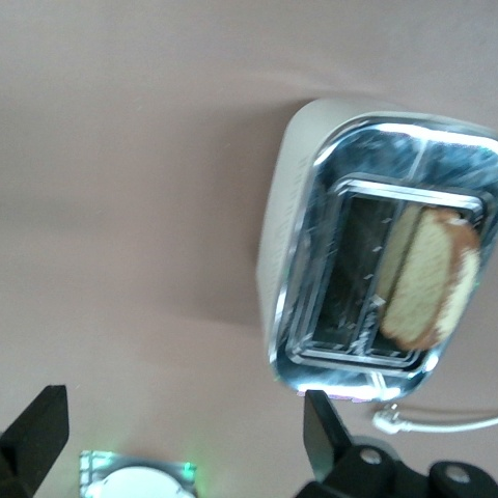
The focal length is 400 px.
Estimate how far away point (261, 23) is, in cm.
39.9
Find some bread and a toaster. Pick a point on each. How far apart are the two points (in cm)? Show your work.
Bread: at (429, 270), depth ≈ 27.9 cm
Toaster: at (360, 160), depth ≈ 27.5 cm
Gap in the image plane ≈ 9.1 cm
Depth gap = 27.9 - 27.5 = 0.4 cm
Straight-line distance = sqrt(gap in the image plane^2 + depth gap^2) = sqrt(9.1^2 + 0.4^2) = 9.1 cm
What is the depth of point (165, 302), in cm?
54.0
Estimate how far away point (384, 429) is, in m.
0.60
